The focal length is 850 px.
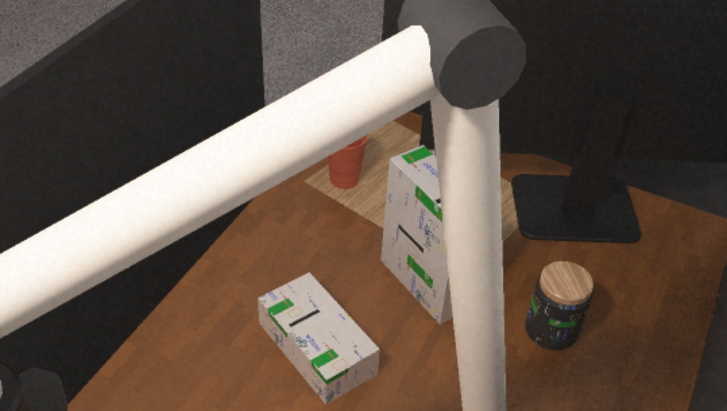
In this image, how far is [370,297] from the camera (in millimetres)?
1369

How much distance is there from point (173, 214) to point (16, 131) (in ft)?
2.726

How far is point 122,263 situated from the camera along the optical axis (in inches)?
20.78

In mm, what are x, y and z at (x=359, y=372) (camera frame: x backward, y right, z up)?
(-1220, -6, -242)

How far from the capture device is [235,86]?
5.857 ft

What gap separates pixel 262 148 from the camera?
20.27 inches

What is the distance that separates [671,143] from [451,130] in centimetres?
98.5

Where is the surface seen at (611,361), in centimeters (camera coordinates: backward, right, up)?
(-129.4, 38.5, -24.2)

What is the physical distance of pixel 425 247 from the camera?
1.281 metres

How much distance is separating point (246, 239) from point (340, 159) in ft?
0.710

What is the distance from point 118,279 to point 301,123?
1.204m

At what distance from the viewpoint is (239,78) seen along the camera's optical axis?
178.9cm

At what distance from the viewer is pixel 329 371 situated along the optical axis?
1184 millimetres

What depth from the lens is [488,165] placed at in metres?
0.590

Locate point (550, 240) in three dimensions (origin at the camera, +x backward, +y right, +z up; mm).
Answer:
(-1479, 330, -62)

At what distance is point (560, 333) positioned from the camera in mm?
1270

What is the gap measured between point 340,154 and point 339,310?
1.092 ft
